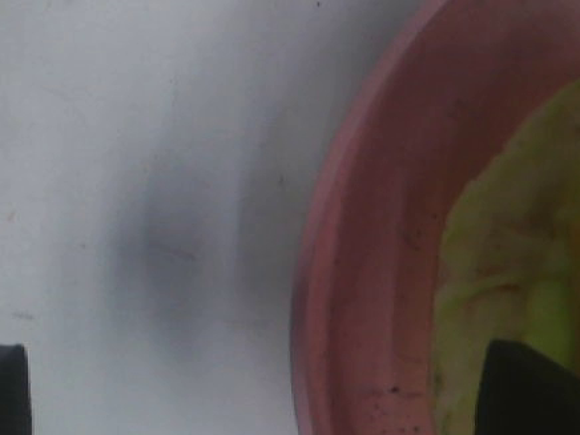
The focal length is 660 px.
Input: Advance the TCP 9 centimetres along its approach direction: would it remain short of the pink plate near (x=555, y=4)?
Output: no
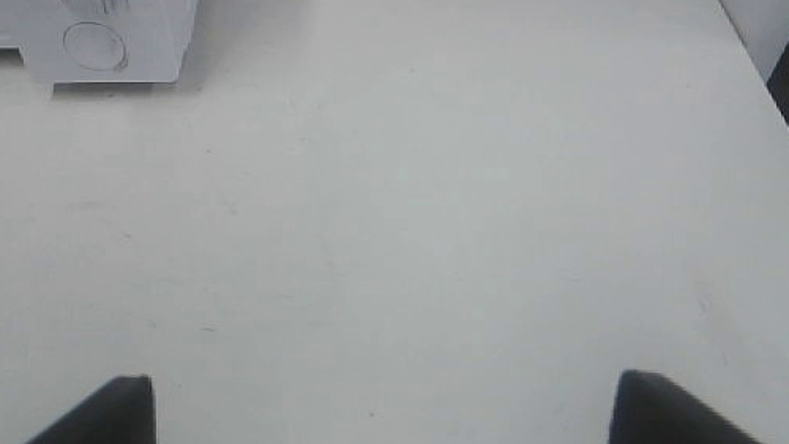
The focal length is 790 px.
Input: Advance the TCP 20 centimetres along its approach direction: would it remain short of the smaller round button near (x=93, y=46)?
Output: yes
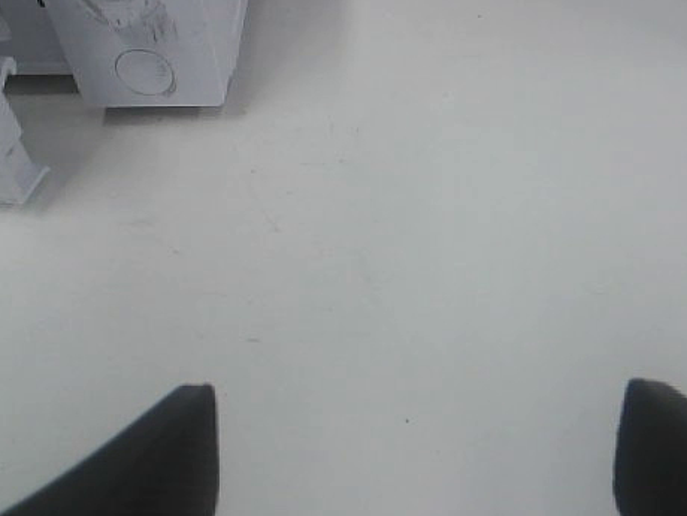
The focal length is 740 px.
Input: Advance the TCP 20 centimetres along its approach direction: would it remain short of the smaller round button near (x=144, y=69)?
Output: yes
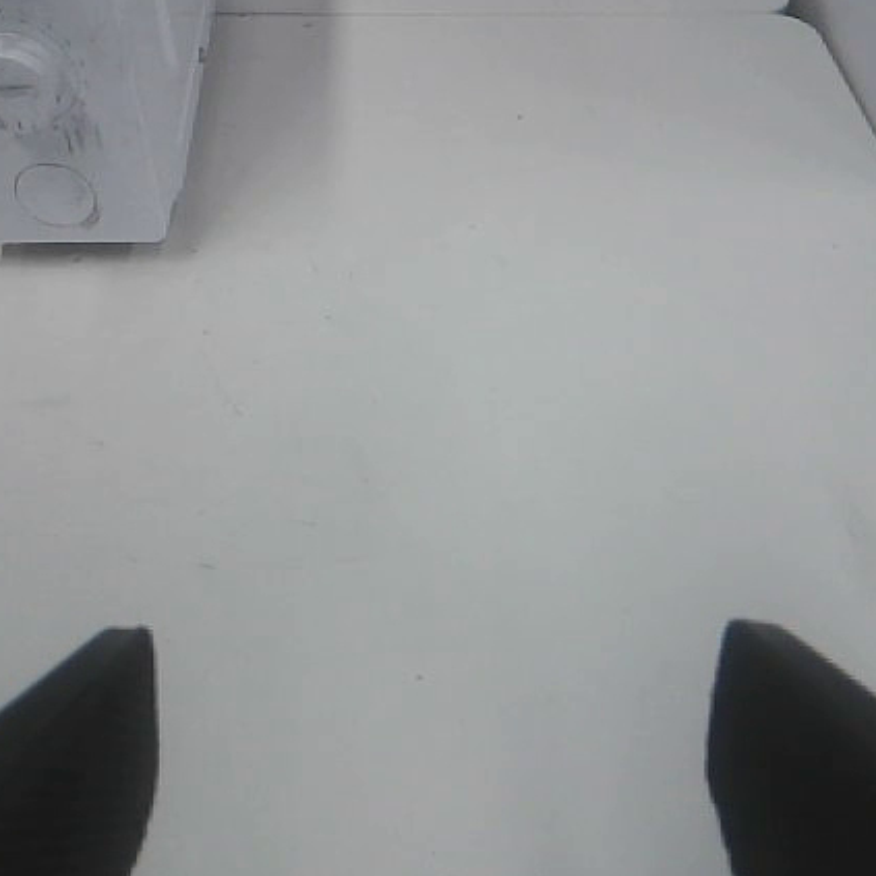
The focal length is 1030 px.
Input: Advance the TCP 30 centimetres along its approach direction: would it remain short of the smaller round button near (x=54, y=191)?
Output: yes
